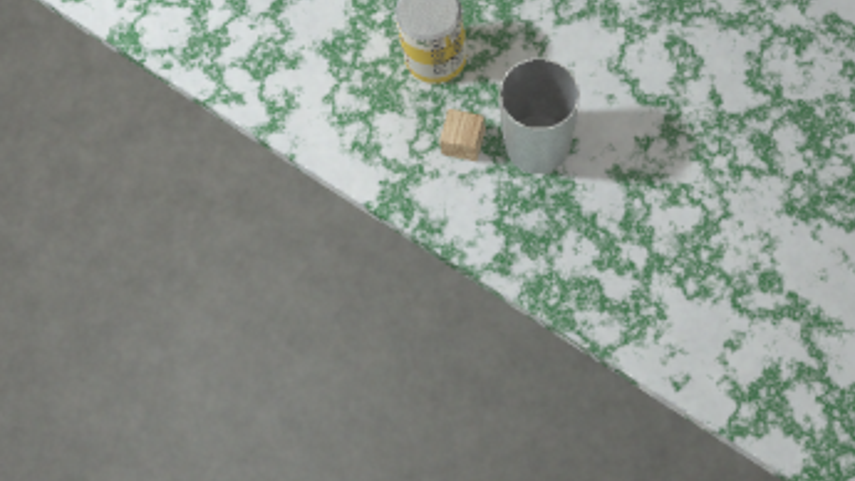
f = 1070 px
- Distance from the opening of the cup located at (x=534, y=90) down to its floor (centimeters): 12.7
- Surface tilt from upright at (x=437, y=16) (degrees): 89
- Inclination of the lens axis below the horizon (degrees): 70
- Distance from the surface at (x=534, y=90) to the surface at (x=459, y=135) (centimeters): 9.7
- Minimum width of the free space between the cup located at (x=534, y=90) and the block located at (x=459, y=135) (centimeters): 2.3
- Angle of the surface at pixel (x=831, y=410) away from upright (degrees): 90
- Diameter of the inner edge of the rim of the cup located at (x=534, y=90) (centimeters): 8.0
